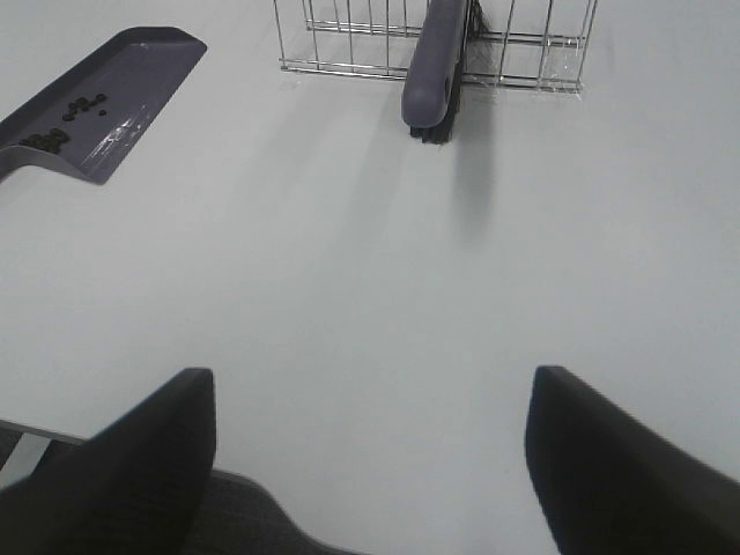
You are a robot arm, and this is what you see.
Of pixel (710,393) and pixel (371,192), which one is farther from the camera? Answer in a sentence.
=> Pixel (371,192) is more distant.
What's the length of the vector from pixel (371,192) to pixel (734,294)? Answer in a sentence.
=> My estimate is 10.7 inches.
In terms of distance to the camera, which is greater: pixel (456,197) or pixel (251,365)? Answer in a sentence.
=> It's pixel (456,197).
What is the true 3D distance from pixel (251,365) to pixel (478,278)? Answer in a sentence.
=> My estimate is 6.7 inches.
